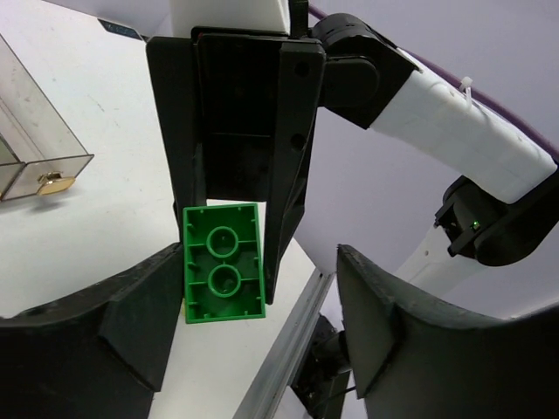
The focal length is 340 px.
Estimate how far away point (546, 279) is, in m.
0.65
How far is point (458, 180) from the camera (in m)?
0.40
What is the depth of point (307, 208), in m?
0.83
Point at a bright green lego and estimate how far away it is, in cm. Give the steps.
Position in the image: (224, 274)
Endpoints: (218, 206), (226, 319)
Apparent size = sqrt((226 - 218)^2 + (319 - 206)^2) = 113 px
Actual size ≈ 4.7 cm
Depth = focal length * actual size / apparent size = 340 * 4.7 / 113 = 14.1 cm
